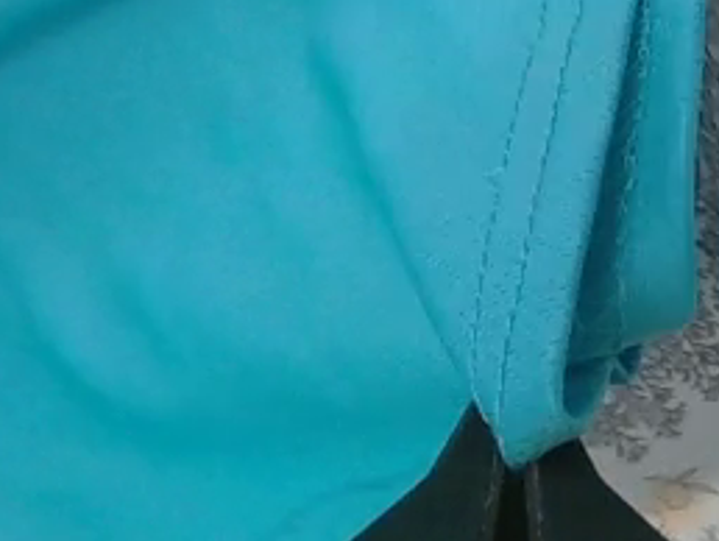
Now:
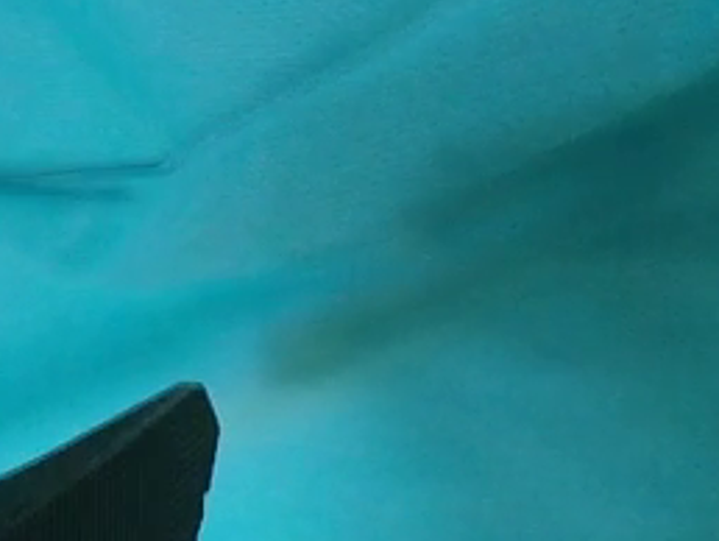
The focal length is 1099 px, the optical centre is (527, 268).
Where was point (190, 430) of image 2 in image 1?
on the gripper
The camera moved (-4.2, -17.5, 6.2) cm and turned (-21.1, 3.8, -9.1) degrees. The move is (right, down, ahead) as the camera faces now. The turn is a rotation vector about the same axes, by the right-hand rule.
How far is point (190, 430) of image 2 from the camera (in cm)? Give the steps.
In image 1: it moves with the camera, so can't triangulate
Depth by eye: about 14.0 cm
